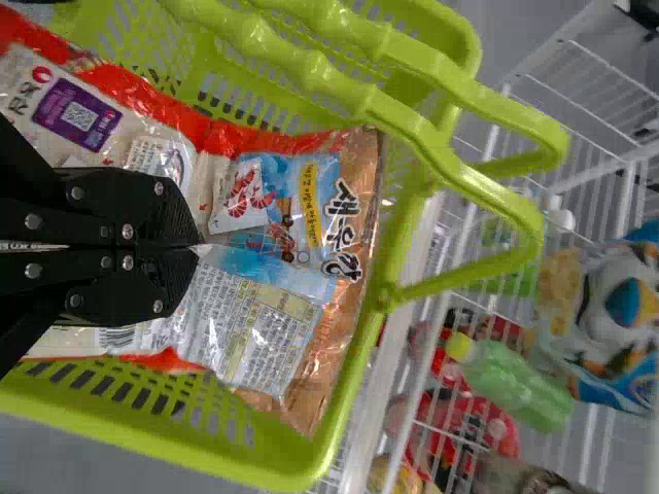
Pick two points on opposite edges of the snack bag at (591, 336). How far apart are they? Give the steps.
Real size ≈ 18.3 cm
Edge pixels: (589, 402), (594, 247)
Size in pixels = √((594 - 589)² + (402 - 247)²) = 155 px
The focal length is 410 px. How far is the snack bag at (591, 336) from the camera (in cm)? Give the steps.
Depth = focal length · real size / size in pixels = 410 · 18.3 / 155 = 48.4 cm
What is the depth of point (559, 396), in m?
0.455
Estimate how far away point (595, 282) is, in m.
0.471
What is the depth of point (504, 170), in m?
0.215
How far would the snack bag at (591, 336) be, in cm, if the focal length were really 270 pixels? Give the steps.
Depth = focal length · real size / size in pixels = 270 · 18.3 / 155 = 31.9 cm
